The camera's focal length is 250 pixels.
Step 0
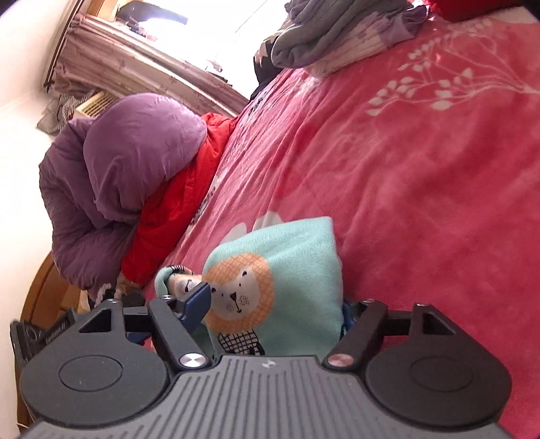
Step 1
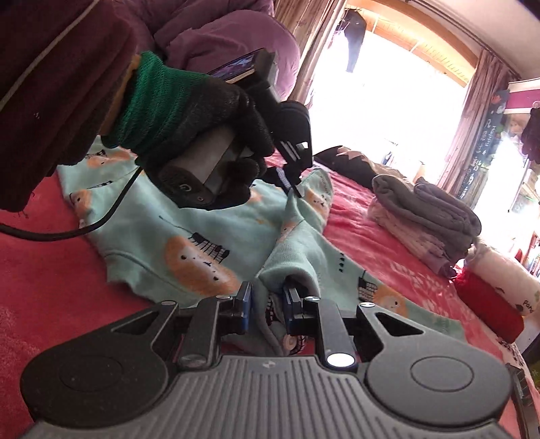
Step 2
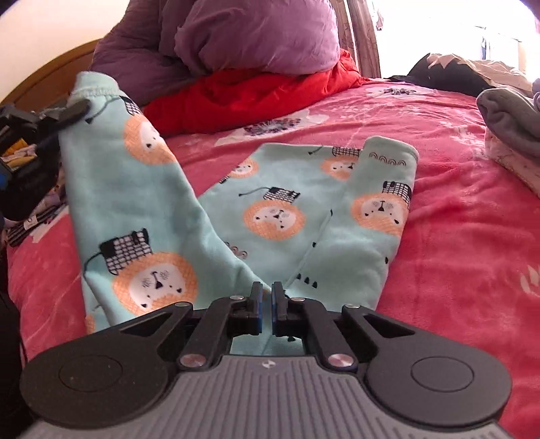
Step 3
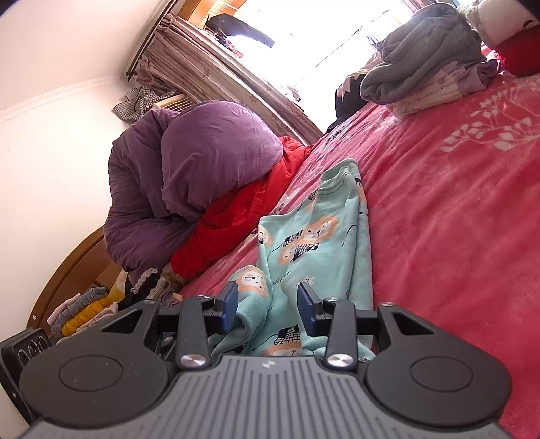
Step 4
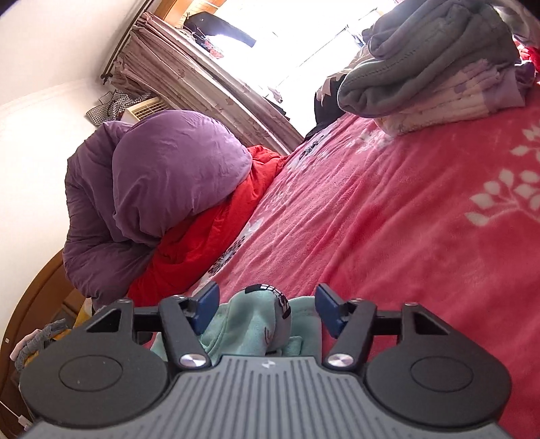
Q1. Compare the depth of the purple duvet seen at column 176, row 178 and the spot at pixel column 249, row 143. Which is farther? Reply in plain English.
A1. It's the spot at pixel column 249, row 143.

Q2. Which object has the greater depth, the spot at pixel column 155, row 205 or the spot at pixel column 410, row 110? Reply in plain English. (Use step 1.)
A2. The spot at pixel column 410, row 110 is deeper.

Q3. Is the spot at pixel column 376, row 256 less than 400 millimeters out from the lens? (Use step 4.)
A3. Yep

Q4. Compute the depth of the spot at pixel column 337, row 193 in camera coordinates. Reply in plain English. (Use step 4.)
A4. Looks like 322 millimeters.

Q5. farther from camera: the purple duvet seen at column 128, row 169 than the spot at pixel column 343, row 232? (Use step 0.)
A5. Yep

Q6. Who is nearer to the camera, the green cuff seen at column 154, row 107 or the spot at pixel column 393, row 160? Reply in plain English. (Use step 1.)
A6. The nearer one is the green cuff seen at column 154, row 107.

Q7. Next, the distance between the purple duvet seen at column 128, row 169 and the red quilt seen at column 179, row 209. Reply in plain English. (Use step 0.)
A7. Best guess: 191 millimeters.

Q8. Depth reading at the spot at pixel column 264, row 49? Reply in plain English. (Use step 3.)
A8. Roughly 2395 millimeters.

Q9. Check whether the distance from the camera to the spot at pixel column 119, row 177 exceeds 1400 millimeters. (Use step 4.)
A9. Nope

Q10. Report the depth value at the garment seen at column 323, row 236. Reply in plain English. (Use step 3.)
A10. 308 millimeters.

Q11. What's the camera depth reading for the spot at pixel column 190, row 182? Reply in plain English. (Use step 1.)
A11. Depth: 151 millimeters.

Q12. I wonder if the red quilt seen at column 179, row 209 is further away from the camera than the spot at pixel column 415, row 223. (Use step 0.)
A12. Yep

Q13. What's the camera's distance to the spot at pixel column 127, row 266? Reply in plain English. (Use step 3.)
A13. 893 millimeters or so.

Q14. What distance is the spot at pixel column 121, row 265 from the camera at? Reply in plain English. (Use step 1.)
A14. The depth is 155 millimeters.

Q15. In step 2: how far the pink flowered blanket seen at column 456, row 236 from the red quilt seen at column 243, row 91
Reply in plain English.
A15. About 528 millimeters apart.

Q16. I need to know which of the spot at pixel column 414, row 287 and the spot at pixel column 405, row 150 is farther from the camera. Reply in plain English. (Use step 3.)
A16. The more distant is the spot at pixel column 405, row 150.

